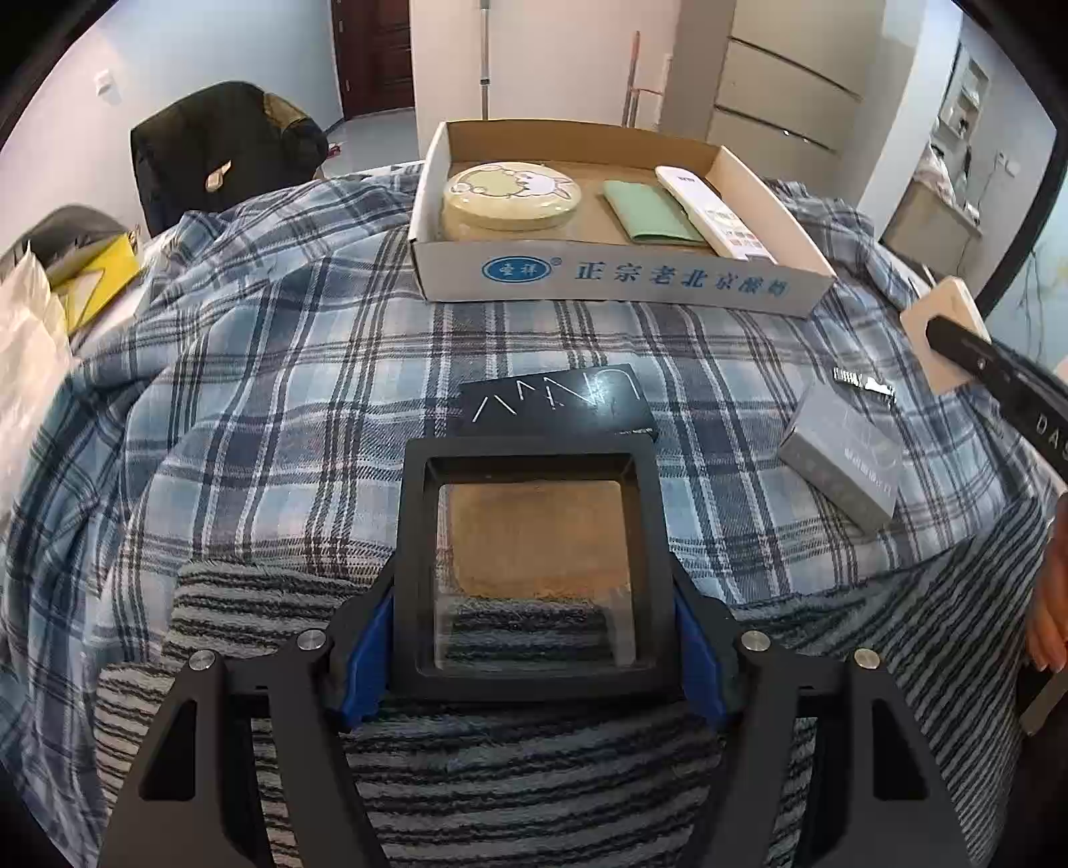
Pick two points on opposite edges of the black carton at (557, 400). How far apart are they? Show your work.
Actual size ~ 6.9 cm
Opposite edges: (457, 398), (647, 403)
Size in pixels = sqrt((647 - 457)**2 + (403 - 398)**2) = 190 px
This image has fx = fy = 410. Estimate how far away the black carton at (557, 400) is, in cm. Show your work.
Distance = focal length * actual size / size in pixels = 410 * 6.9 / 190 = 14.9 cm
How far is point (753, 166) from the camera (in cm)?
93.4
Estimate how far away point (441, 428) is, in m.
0.16
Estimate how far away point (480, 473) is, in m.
0.11
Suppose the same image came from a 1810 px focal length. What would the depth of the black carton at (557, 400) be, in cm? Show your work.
Distance = focal length * actual size / size in pixels = 1810 * 6.9 / 190 = 65.7 cm
